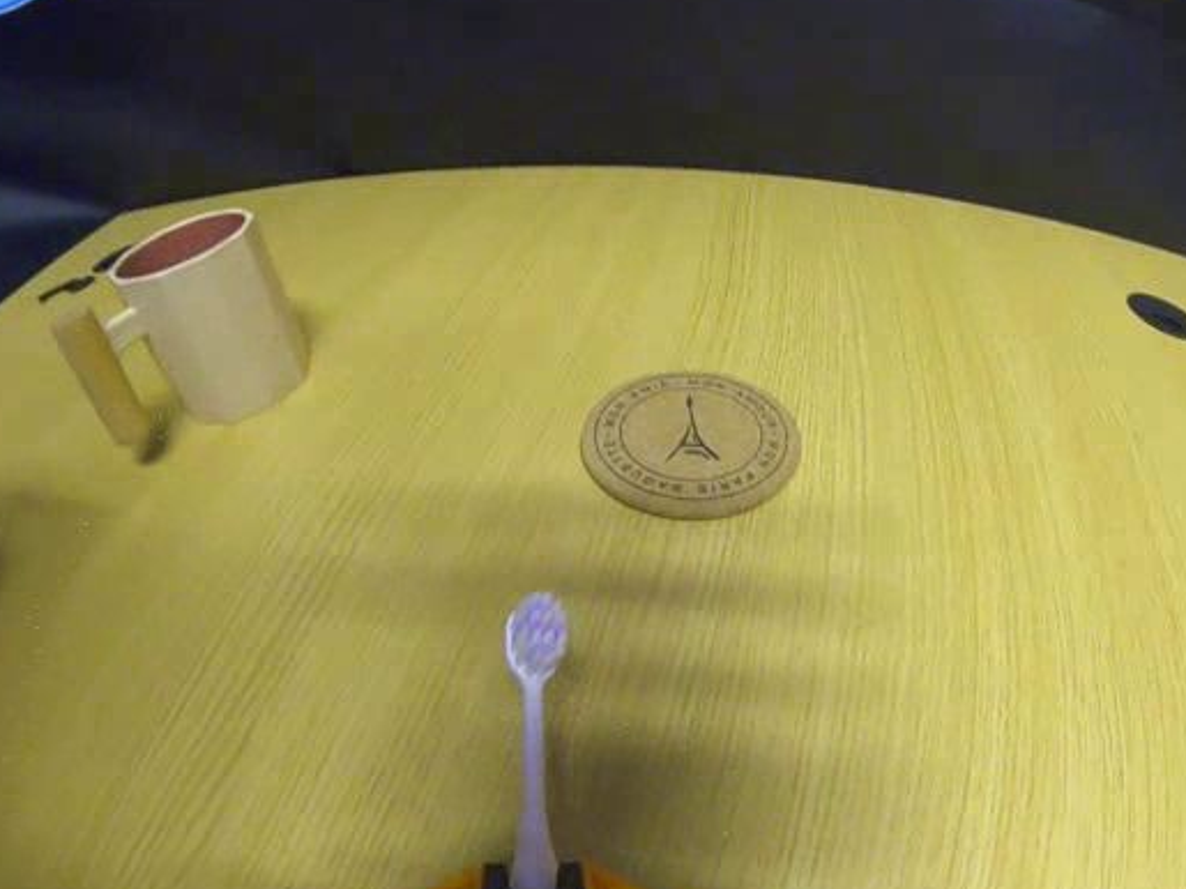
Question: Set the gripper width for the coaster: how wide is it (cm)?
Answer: 8.9 centimetres.

